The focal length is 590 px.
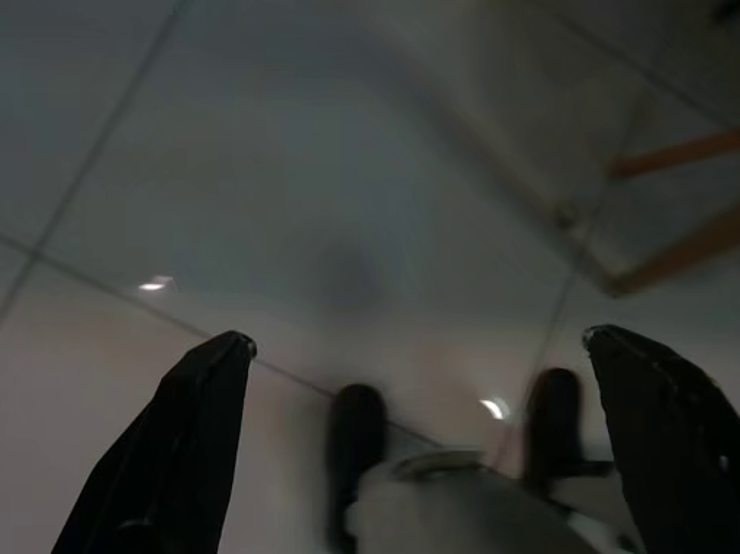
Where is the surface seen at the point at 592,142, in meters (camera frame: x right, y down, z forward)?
(0.330, -0.199, 0.876)

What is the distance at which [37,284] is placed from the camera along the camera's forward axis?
2.089 ft

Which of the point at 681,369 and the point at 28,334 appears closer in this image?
the point at 681,369

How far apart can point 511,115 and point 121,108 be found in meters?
0.531

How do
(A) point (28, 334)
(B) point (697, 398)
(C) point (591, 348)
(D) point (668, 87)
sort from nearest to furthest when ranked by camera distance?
(B) point (697, 398)
(C) point (591, 348)
(A) point (28, 334)
(D) point (668, 87)

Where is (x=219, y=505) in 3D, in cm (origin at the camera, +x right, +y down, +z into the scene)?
(-2.3, 3.5, 9.1)

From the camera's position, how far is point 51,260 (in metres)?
0.643

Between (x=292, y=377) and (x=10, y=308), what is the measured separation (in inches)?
12.26

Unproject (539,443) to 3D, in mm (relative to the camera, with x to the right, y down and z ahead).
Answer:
(196, 193, 690)

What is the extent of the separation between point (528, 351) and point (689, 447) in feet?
2.256

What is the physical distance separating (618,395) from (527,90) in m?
0.848

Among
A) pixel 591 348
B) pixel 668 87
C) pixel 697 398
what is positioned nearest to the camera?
pixel 697 398

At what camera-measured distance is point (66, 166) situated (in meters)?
0.670

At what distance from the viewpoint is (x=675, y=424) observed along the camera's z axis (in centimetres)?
8.3

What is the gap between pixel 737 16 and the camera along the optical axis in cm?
95.6

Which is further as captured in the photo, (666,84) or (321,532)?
(666,84)

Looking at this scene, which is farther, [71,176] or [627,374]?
[71,176]

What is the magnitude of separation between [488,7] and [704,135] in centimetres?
38.9

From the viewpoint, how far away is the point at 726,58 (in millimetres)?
943

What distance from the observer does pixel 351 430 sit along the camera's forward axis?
63.6cm

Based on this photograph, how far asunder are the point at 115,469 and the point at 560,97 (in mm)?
917

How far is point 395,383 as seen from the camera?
0.698m

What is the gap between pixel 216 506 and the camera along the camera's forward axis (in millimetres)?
89
